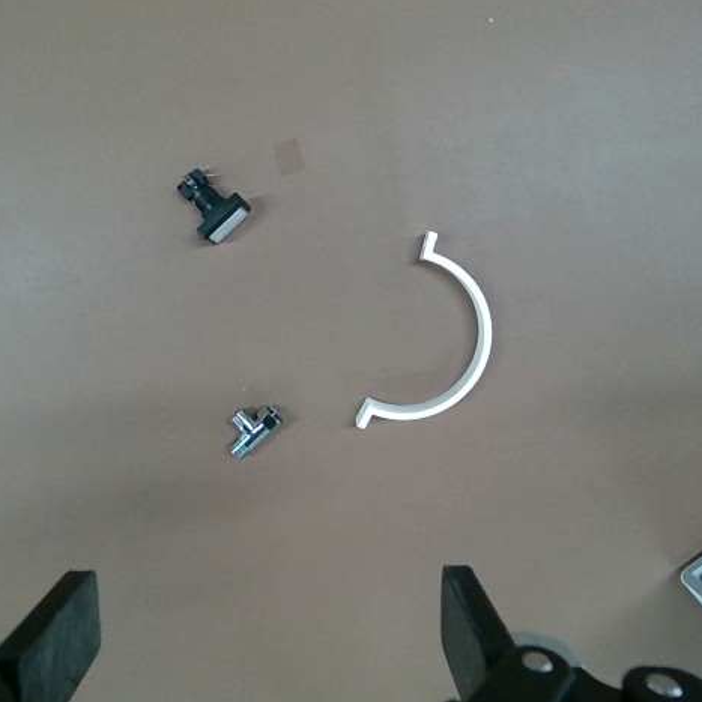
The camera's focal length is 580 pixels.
Distance the end effector must still advance to draw even with the white curved clip seen at (373, 408), in cm?
39.1 centimetres.
In which lateral direction, left or right, does the white curved clip seen at (373, 408) sit relative to the gripper?
Right.
